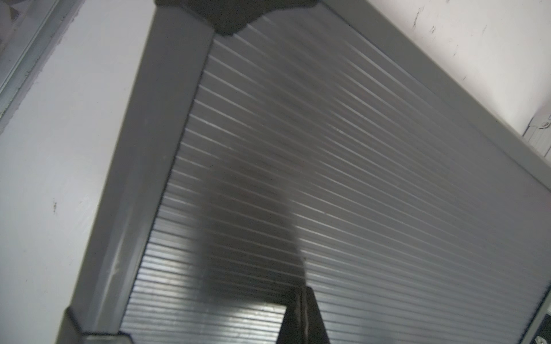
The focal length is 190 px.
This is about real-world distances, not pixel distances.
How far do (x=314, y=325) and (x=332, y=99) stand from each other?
0.08 m

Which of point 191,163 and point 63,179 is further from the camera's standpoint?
point 63,179

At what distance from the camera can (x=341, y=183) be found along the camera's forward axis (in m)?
0.09

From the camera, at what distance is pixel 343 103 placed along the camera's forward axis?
0.09m

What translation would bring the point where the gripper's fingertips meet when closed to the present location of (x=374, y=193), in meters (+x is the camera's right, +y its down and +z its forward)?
(0.047, -0.042, 0.003)

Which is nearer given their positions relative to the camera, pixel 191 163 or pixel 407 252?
pixel 191 163

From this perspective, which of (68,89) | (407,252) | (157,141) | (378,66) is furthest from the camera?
(68,89)

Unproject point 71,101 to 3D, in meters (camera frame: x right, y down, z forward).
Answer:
(-0.149, -0.049, 0.137)

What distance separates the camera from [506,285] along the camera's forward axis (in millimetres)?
155

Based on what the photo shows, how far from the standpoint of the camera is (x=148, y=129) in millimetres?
65

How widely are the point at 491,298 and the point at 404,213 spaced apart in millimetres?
128

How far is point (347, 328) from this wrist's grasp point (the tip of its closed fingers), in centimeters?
5.0

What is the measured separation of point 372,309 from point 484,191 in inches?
4.03

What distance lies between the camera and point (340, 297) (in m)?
0.10

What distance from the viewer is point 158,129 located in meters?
0.07

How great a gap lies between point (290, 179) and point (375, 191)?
0.05m

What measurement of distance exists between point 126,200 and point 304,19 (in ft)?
0.30

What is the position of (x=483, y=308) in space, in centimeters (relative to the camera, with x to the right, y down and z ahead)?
(15.8, 9.8, 15.0)

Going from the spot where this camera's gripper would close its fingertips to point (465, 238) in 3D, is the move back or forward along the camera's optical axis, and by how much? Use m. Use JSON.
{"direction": "forward", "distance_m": 0.034}

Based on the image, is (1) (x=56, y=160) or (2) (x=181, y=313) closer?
(2) (x=181, y=313)

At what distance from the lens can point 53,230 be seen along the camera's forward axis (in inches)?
5.91

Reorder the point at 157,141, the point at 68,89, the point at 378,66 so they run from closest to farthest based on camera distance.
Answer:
1. the point at 157,141
2. the point at 378,66
3. the point at 68,89

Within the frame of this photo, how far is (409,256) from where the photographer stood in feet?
0.38

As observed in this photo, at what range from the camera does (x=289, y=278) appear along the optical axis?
91mm

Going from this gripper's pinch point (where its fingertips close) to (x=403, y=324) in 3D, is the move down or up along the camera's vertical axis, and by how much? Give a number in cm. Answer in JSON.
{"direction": "down", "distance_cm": 4.1}

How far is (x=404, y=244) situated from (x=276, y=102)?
104mm

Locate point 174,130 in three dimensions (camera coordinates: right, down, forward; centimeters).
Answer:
(-3.7, -1.5, 6.7)
